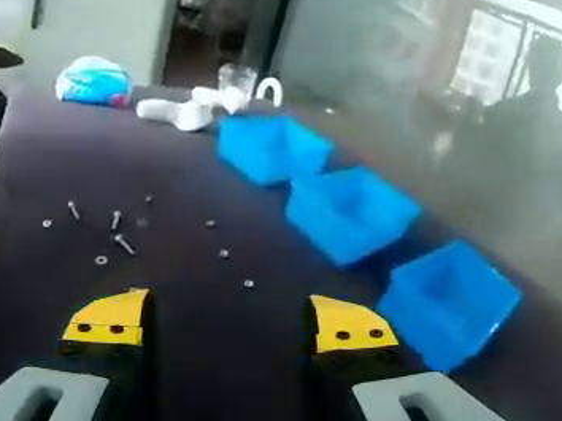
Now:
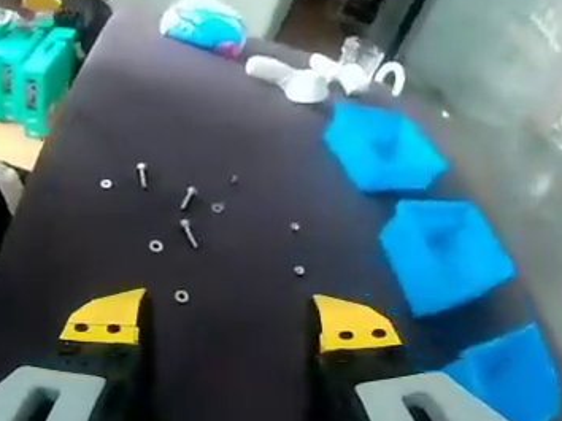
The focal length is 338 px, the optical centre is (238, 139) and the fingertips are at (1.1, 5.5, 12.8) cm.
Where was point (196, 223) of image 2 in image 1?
[128, 236]
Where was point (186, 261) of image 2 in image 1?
[128, 265]
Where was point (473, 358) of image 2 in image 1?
[406, 277]
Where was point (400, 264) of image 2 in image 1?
[312, 230]
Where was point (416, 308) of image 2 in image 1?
[339, 261]
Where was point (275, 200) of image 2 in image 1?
[189, 207]
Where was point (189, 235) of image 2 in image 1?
[125, 246]
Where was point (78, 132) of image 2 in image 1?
[13, 189]
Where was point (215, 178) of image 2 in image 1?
[134, 201]
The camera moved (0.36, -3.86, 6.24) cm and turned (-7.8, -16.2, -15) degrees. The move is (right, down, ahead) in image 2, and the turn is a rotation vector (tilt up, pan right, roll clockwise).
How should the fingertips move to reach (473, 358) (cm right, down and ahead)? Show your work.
Same point in image 1: (406, 277)
Lens distortion: too large to triangulate
Estimated depth ≈ 18.4 cm
Right of the camera ≈ 19.6 cm
Down from the camera ≈ 18.2 cm
From the fingertips = (right, down, depth) - fingertips = (19.6, 18.2, 18.4) - (1.1, 5.5, 12.8) = (18.5, 12.7, 5.6) cm
Is that point where the fingertips would close? no
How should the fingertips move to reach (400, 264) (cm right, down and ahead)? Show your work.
Same point in image 1: (312, 230)
Lens distortion: too large to triangulate
Estimated depth ≈ 30.2 cm
Right of the camera ≈ 16.7 cm
Down from the camera ≈ 12.9 cm
From the fingertips = (right, down, depth) - fingertips = (16.7, 12.9, 30.2) - (1.1, 5.5, 12.8) = (15.6, 7.4, 17.4) cm
Is that point where the fingertips would close? no
